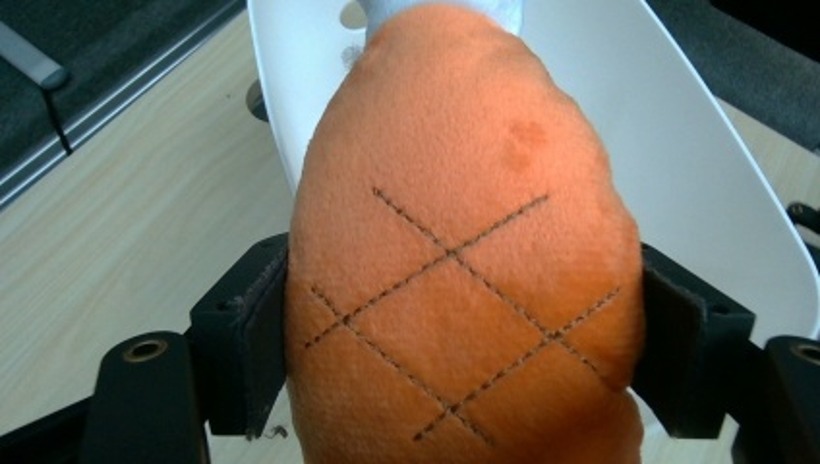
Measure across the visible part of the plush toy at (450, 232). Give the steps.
True size ≈ 6.3 cm
Opposite edges: (291, 232), (637, 232)
Apparent size = 637 - 291 = 346 px
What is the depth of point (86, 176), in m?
0.311
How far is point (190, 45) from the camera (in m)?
1.153
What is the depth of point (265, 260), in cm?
8.1
